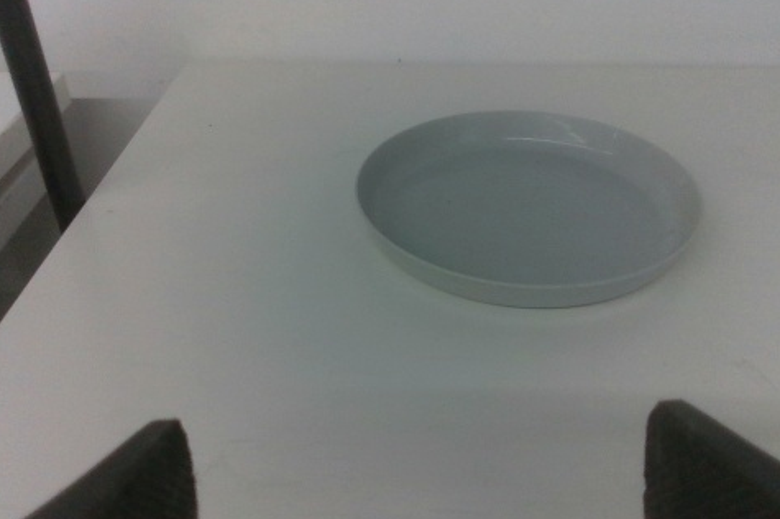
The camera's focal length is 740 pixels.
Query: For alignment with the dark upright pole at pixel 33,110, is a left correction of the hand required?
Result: Yes
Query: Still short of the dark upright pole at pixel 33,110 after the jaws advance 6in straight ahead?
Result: Yes
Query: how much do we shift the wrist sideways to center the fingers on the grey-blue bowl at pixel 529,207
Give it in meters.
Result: 0.069m to the right
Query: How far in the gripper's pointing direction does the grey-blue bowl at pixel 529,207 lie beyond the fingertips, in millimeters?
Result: 306mm
